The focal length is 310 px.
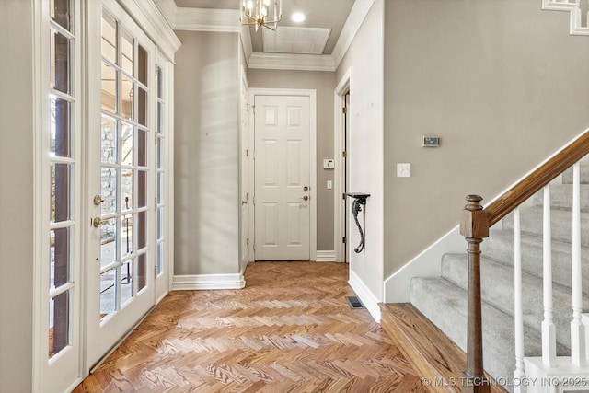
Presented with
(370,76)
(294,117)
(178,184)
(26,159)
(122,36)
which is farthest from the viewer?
(294,117)

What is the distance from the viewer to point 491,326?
1559 millimetres

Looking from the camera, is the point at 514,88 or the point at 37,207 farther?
the point at 514,88

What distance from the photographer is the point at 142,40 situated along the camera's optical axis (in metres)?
2.45

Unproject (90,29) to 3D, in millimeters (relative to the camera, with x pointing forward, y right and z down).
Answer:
(1761, -1154, -943)

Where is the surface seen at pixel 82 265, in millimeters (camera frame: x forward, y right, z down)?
(1716, -1170, 381)

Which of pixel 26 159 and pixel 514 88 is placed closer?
pixel 26 159

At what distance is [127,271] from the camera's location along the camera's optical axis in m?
2.25

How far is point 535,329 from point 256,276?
2.68m

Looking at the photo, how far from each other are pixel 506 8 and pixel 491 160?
118 cm

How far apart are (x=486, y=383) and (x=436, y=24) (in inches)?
94.2

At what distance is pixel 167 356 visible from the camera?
196 centimetres

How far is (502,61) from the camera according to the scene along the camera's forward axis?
2416 mm

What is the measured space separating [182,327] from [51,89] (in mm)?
1763

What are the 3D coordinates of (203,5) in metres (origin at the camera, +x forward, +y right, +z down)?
(3.00, -0.87, -1.84)

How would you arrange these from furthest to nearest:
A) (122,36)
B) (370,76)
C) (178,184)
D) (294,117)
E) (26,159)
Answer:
1. (294,117)
2. (178,184)
3. (370,76)
4. (122,36)
5. (26,159)

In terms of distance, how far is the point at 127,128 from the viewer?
2.26 m

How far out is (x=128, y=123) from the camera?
2.25 meters

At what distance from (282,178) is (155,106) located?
1924 mm

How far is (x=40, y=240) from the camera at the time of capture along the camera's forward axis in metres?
1.37

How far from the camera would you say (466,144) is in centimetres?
241

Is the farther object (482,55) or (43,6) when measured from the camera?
(482,55)

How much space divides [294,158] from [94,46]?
2.74m
